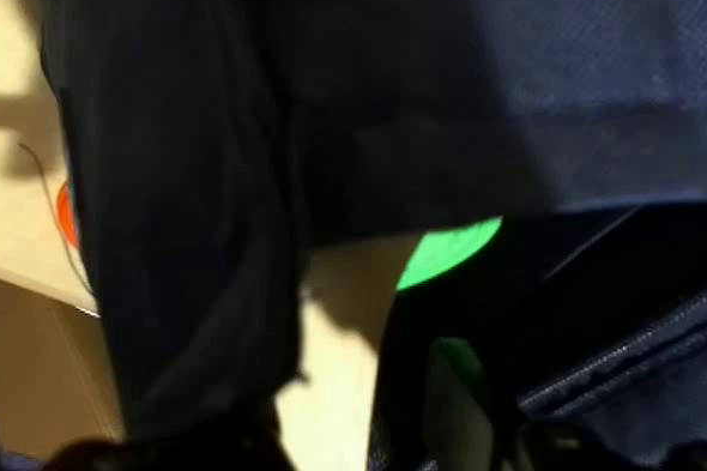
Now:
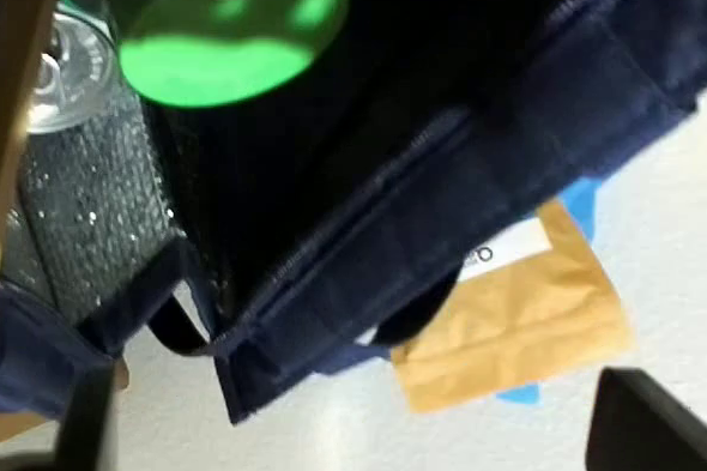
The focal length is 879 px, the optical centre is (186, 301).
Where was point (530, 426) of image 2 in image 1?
out of view
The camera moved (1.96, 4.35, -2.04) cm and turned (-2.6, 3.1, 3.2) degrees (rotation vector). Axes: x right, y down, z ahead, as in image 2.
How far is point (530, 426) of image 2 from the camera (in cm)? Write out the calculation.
In image 1: out of view, so can't triangulate
Depth ≈ 83.2 cm
